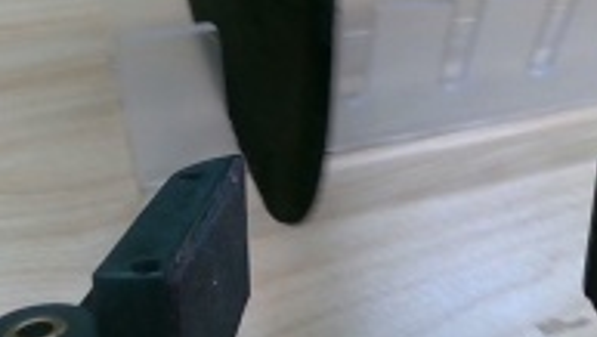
[INFO] the surface at <416, 273> distance from lens: 219 mm.
[INFO] the surface at <490, 276> distance from lens: 221 mm.
[INFO] the surface at <586, 29> distance from lens: 238 mm.
